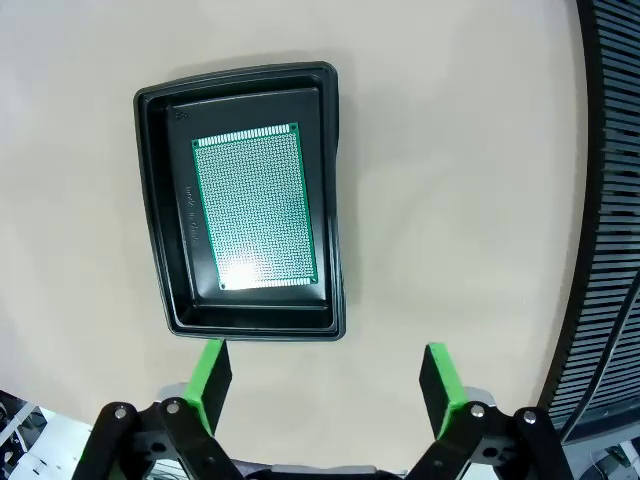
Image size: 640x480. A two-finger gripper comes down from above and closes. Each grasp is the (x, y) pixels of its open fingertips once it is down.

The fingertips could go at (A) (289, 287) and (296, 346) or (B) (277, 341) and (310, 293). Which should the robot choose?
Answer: A

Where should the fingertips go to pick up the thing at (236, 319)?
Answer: [[302, 213], [367, 200]]

